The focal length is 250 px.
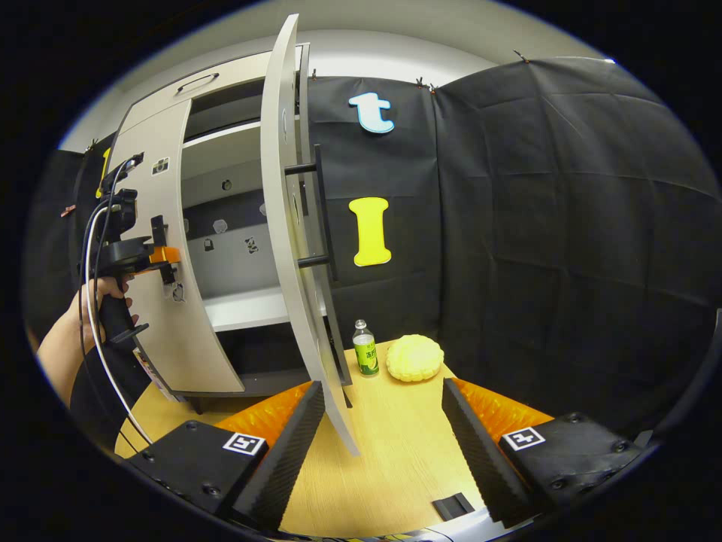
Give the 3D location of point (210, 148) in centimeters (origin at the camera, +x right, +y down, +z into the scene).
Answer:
(-35.3, -31.8, 40.2)

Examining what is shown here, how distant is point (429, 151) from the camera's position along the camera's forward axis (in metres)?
0.90

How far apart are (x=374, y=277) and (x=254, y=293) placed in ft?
1.54

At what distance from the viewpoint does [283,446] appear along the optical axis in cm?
6.9

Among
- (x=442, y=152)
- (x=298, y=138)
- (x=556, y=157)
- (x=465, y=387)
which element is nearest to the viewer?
(x=465, y=387)

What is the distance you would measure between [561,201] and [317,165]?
764 millimetres

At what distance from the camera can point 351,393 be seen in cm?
59.7

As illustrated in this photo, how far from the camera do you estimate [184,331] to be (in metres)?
0.41

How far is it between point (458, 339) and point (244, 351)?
0.93 m

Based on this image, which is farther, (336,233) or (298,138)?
(336,233)

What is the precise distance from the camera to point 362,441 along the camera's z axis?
415mm

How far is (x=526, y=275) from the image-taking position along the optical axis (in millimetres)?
705

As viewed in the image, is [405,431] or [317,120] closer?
[405,431]

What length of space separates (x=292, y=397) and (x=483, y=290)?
93.9 centimetres

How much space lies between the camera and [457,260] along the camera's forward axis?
3.180 ft

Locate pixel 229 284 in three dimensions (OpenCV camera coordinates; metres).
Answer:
(-0.416, 0.047, 0.677)

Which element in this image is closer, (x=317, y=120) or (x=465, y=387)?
(x=465, y=387)

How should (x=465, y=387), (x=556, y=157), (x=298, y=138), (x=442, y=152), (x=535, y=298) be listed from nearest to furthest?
(x=465, y=387), (x=298, y=138), (x=556, y=157), (x=535, y=298), (x=442, y=152)

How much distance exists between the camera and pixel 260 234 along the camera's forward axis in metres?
0.67

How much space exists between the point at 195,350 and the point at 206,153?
52.2 centimetres

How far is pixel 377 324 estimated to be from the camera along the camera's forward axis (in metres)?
1.00

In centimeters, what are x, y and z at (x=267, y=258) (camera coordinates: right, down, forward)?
(-28.4, -4.3, 68.7)

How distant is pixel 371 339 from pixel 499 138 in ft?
3.01
